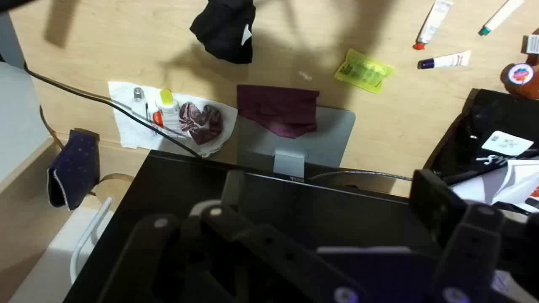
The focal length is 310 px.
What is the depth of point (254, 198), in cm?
51.1
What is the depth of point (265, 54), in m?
0.59
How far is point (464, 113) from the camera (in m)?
0.64
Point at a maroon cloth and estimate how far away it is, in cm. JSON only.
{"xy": [279, 107], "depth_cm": 65.0}
